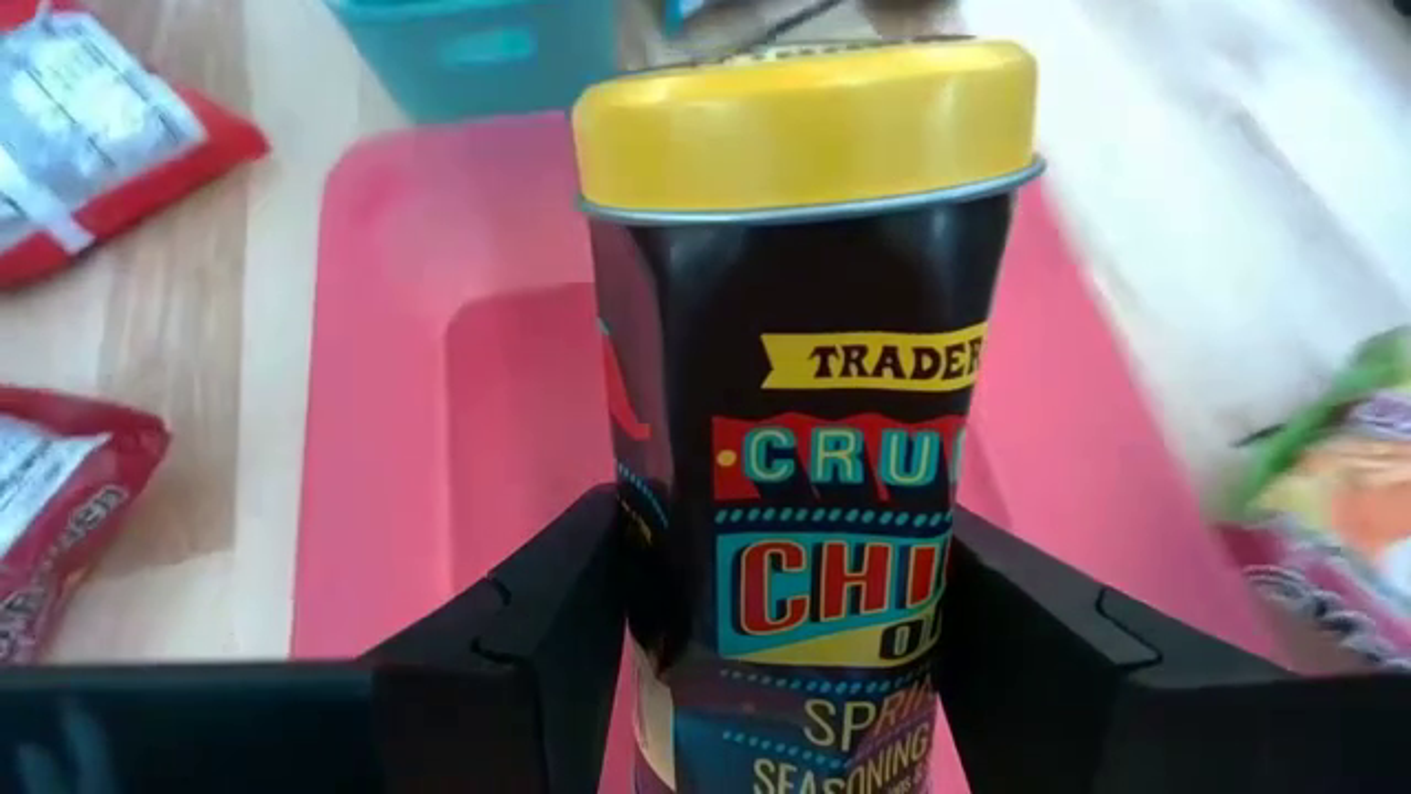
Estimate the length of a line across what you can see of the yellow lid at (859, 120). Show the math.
True span ≈ 4.1 cm
Edges: (577, 142), (1032, 107)
Span in the image = sqrt((1032 - 577)^2 + (142 - 107)^2) = 456 px
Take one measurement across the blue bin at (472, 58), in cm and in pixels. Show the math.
True span ≈ 8.7 cm
Edges: (369, 61), (614, 61)
Span in the image = 614 - 369 = 245 px
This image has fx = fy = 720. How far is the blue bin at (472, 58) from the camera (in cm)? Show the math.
Depth = focal length * true span / span in the image = 720 * 8.7 / 245 = 25.6 cm
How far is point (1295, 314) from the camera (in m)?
0.249
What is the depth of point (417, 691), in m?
0.040
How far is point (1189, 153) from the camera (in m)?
0.282
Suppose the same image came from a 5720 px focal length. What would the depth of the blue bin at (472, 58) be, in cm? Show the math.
Depth = focal length * true span / span in the image = 5720 * 8.7 / 245 = 203.1 cm
